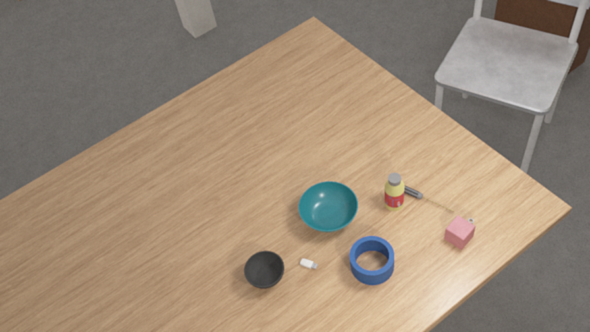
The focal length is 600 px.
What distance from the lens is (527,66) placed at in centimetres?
227.4

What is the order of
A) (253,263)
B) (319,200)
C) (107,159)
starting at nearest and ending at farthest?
(253,263)
(319,200)
(107,159)

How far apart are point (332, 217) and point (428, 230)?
0.228 meters

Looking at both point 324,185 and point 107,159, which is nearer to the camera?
point 324,185

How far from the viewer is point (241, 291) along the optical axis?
1.360 metres

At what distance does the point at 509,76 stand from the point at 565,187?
1.845 feet

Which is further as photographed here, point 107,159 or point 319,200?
point 107,159

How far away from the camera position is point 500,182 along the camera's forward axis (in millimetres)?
1453

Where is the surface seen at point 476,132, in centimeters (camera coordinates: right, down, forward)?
(81.4, -14.9, 269.4)

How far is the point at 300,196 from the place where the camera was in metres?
1.500

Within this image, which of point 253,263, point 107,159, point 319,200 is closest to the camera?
point 253,263

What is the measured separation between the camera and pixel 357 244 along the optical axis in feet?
4.408

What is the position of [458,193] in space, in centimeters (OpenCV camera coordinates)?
(39.5, 6.7, 144.8)

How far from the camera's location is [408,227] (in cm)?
140.9

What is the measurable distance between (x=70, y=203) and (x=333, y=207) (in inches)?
27.27

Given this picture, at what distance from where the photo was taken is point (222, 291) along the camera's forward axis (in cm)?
136.6

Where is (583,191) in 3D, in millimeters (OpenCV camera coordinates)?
(1172, 103, 2443)

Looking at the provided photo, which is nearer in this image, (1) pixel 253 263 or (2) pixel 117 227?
(1) pixel 253 263

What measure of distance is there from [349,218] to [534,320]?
1108mm

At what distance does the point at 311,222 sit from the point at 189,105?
56.2cm

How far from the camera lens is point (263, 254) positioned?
4.527 ft

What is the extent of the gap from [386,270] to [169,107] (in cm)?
82.6

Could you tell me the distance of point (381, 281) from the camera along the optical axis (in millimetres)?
1322
